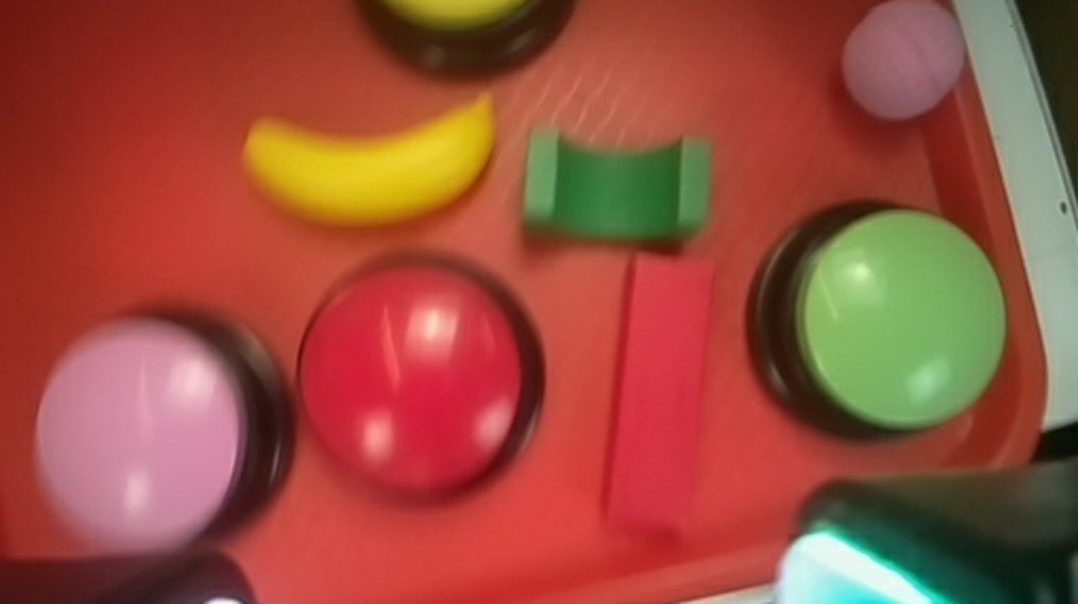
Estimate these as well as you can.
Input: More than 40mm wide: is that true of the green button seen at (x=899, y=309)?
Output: yep
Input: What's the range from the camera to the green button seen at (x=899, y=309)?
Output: 22.5cm
